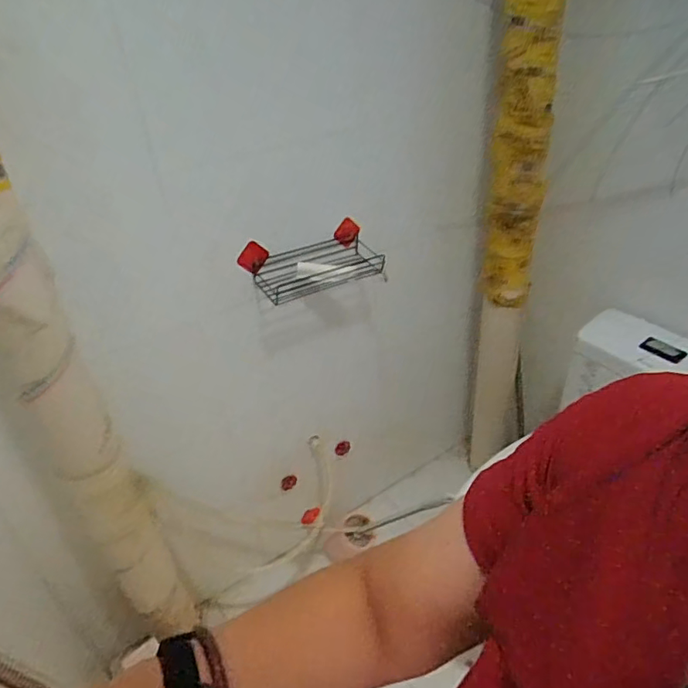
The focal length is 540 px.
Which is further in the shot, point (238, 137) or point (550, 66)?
point (550, 66)

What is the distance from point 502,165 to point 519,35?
258mm

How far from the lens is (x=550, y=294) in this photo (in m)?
1.527

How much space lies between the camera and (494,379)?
1.777m

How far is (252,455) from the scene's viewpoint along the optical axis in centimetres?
151.8

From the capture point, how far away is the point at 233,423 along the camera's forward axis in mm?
1461

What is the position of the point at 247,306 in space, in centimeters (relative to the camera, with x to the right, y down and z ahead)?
(-22.8, -8.9, 128.4)

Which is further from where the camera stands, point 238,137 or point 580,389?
point 580,389

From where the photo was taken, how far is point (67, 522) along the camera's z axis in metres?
1.123

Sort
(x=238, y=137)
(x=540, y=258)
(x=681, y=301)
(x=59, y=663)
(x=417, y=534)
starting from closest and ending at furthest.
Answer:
(x=417, y=534), (x=238, y=137), (x=59, y=663), (x=540, y=258), (x=681, y=301)

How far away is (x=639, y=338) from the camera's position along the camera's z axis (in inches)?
49.16

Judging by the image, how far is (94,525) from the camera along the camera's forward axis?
1049 millimetres

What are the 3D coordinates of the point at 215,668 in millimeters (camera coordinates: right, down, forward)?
(-82, 208, 347)

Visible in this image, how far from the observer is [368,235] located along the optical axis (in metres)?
1.394

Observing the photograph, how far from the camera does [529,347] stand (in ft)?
5.535

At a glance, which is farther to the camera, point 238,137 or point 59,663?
point 59,663

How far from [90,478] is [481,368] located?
1184 millimetres

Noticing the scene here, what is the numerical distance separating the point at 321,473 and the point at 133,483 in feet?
2.093

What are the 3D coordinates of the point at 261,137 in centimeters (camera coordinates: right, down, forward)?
(-16.1, -40.2, 105.8)

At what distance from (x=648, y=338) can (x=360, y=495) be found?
999 millimetres

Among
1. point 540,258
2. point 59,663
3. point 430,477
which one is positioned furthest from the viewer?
point 430,477

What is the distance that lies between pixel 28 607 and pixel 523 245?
1418 millimetres

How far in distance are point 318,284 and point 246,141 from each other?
13.72 inches
